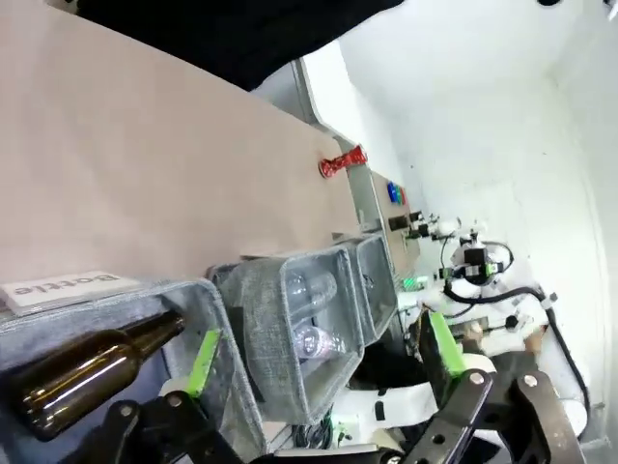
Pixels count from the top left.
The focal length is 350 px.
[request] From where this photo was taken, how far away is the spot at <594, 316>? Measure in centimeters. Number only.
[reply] 260.0
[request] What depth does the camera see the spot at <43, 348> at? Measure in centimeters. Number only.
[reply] 22.0
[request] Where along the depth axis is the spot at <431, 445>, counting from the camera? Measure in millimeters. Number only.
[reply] 73
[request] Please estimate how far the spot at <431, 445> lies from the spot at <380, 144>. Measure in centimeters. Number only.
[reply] 245.0
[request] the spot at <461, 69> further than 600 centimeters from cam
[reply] no
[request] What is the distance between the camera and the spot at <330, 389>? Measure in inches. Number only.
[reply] 19.6
